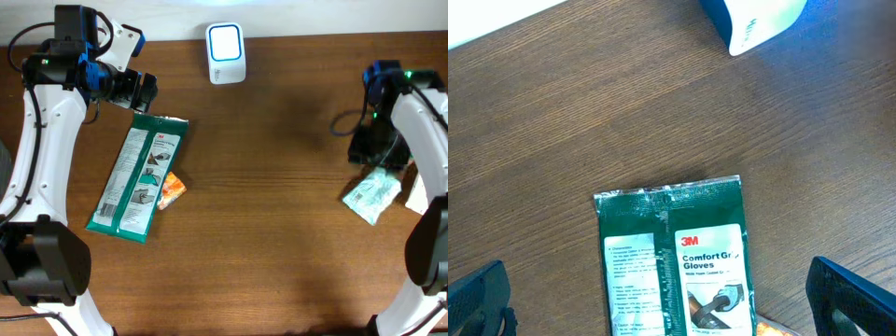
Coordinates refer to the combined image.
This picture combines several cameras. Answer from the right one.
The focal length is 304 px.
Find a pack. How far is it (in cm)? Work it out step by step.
Position in the image: (678, 257)
Edge pixels: (603, 272), (748, 254)
Apparent size = √((748 - 603)² + (272 - 254)²) = 146 px
Actual size ≈ 13.7 cm
Depth = focal length × actual size / apparent size = 304 × 13.7 / 146 = 28.5 cm
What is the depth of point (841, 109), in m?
0.323
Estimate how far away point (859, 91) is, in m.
0.326
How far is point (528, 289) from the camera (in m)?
0.297
